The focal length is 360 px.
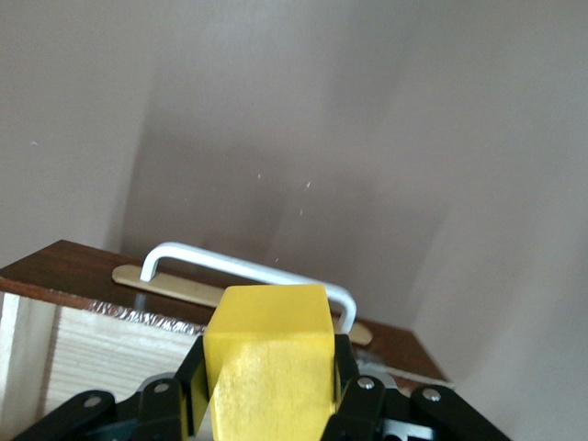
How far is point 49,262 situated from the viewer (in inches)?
9.89

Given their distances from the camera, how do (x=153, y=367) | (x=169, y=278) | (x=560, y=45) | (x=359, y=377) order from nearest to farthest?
(x=359, y=377)
(x=169, y=278)
(x=153, y=367)
(x=560, y=45)

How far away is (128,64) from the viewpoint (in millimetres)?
352

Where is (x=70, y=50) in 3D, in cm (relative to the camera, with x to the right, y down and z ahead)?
(-22.2, -16.9, 34.5)

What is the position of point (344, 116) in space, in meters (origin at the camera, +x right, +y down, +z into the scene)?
(0.052, -0.113, 0.379)

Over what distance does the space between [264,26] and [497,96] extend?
0.848 feet

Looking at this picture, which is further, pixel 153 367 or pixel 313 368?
pixel 153 367

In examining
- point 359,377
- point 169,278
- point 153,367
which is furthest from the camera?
point 153,367

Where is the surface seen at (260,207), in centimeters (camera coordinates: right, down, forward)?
(-4.0, -1.7, 40.3)

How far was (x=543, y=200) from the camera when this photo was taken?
0.421 metres

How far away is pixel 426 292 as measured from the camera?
0.449m

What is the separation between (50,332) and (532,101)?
522 millimetres

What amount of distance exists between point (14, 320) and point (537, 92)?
1.710 ft

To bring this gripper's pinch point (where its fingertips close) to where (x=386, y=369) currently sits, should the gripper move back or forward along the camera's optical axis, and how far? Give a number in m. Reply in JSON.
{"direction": "forward", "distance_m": 0.089}

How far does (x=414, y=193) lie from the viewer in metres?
0.409

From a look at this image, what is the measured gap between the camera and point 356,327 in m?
0.292

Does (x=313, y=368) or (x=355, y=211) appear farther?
(x=355, y=211)

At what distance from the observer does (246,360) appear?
0.434ft

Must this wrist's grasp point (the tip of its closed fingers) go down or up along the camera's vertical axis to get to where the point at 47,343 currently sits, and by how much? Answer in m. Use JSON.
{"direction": "down", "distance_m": 0.042}

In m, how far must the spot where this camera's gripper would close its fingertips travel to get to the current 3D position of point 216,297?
0.118

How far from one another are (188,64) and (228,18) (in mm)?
59

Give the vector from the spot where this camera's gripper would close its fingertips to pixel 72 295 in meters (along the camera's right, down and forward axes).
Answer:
(-0.132, -0.013, 0.061)

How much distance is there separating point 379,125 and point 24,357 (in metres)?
0.381

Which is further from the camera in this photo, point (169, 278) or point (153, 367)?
point (153, 367)

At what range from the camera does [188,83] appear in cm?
36.1

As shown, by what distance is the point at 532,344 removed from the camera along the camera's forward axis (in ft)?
1.589

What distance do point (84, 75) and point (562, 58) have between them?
496mm
